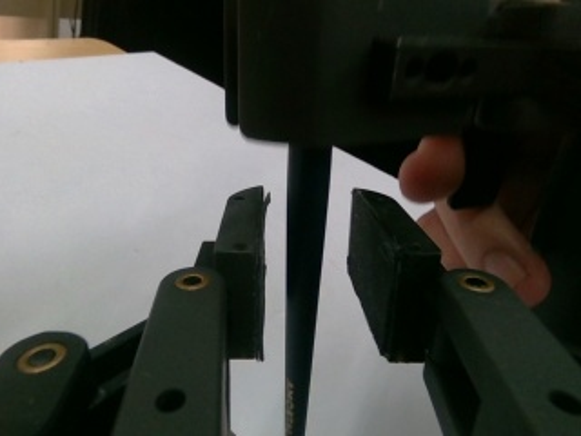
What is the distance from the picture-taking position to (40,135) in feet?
0.966

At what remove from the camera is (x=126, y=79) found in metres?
0.432

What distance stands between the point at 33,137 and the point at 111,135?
6.0 centimetres

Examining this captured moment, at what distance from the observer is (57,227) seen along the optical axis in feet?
0.750

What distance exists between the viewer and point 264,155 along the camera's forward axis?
1.319ft

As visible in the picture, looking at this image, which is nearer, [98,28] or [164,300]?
[164,300]

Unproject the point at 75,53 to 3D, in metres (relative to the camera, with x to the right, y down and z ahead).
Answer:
(-0.273, -0.209, 0.483)

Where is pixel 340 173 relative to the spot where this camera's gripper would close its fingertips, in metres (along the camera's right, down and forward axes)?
(0.050, -0.050, 0.320)

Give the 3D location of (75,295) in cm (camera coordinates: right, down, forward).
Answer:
(-11.2, 4.0, 19.8)

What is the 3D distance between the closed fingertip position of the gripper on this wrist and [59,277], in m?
0.159

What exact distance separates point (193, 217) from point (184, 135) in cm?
12.3

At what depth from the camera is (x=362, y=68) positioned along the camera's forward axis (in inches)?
2.12

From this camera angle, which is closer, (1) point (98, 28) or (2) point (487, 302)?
(2) point (487, 302)

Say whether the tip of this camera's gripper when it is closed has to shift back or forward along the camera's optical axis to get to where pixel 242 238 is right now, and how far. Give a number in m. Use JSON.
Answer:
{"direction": "back", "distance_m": 0.030}

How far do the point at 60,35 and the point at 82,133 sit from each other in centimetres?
170.2

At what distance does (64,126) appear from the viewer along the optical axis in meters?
0.315

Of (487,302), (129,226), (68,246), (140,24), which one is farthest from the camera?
(140,24)

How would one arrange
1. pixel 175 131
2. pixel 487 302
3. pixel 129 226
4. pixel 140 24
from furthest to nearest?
pixel 140 24, pixel 175 131, pixel 129 226, pixel 487 302

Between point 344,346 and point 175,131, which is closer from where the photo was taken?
point 344,346

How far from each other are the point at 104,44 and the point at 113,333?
506mm

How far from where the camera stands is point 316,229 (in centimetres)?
8.5

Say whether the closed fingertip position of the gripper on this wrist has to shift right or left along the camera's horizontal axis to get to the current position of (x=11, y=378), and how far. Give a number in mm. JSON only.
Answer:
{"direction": "left", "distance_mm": 42}

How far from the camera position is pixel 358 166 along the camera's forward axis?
1.523 ft

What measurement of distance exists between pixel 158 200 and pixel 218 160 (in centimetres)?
9.1

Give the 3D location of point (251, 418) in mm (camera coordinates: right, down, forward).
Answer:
(-19, 94, 184)

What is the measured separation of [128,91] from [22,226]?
23.2 cm

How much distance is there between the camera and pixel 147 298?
0.214 meters
